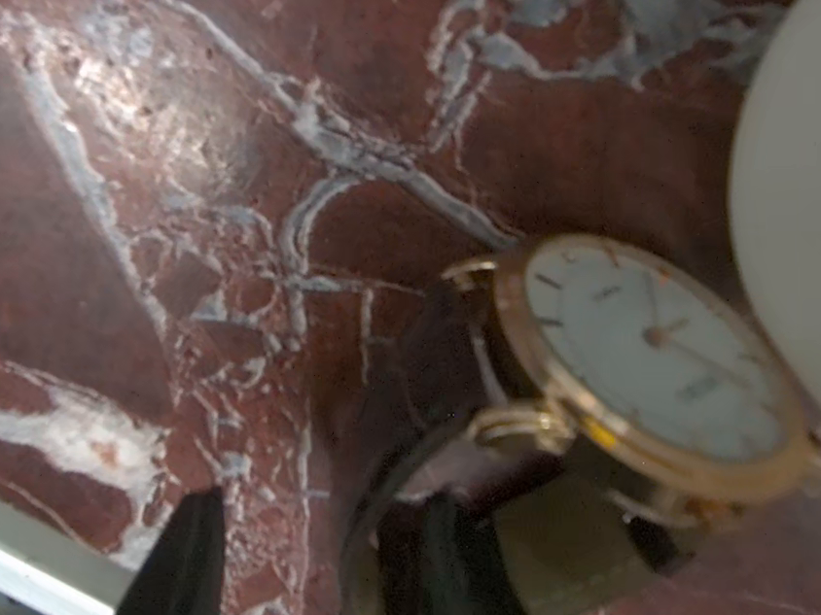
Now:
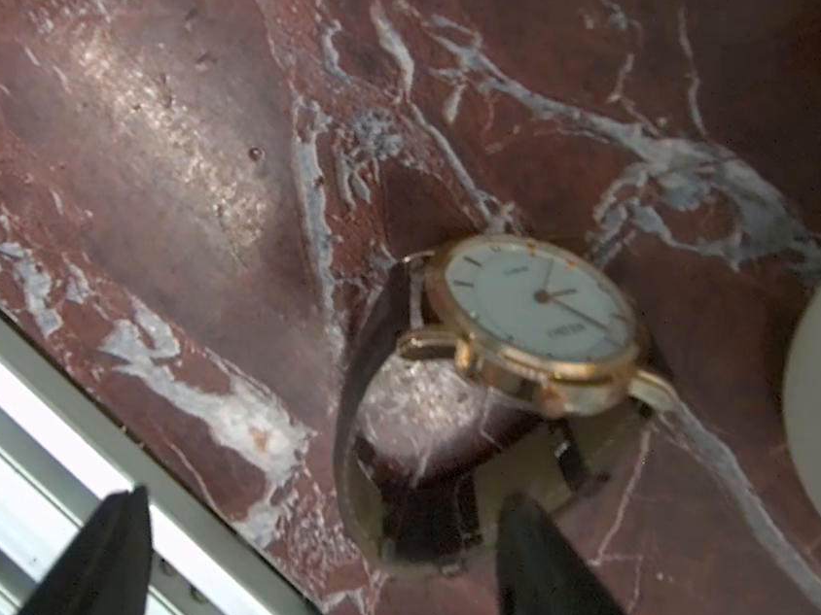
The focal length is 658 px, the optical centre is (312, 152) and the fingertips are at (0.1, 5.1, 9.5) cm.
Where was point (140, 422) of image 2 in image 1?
out of view
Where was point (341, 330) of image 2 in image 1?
[158, 300]
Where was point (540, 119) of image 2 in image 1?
out of view
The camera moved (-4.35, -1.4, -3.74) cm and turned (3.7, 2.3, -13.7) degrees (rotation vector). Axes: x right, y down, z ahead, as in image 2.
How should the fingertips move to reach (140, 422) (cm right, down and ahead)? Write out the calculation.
Same point in image 1: out of view, so can't triangulate
Estimated depth ≈ 15.8 cm
Right of the camera ≈ -4.1 cm
Down from the camera ≈ 6.1 cm
From the fingertips = (right, down, depth) - fingertips = (-4.1, 6.1, 15.8) - (0.1, 5.1, 9.5) = (-4.2, 1.0, 6.3) cm
Would closing now pinch that exact spot? no
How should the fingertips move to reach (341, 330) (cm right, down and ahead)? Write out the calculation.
Same point in image 1: (158, 300)
Lens distortion: small
With the camera's turn undone = (158, 300) rotated by (-3.7, -2.3, 13.7) degrees = (91, 302)
Shift in x = 91 - 341 = -250 px
Pixels from centre = 91 - 312 = -221 px
Depth = (focal length · move right - pixels from centre · move ahead) / shift = (658 · (-4.35) - (-221) · (-3.74)) / (-250) = (-2862.3 - 826.54) / (-250) = -3688.84 / (-250) = 14.8 cm
Right of the camera ≈ 0.6 cm
Down from the camera ≈ 3.8 cm
From the fingertips = (right, down, depth) - fingertips = (0.6, 3.8, 14.8) - (0.1, 5.1, 9.5) = (0.5, -1.3, 5.3) cm
Would closing now pinch that exact spot? no
